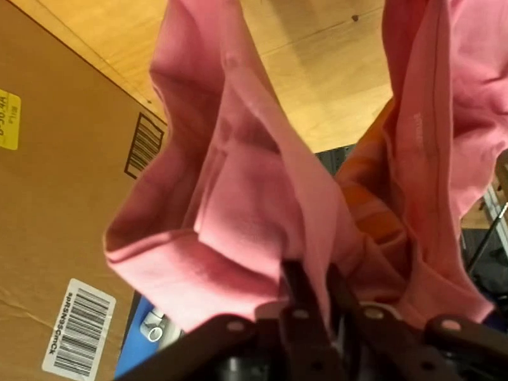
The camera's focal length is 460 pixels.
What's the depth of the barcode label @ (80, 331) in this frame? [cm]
38.1
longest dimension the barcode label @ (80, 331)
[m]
0.076
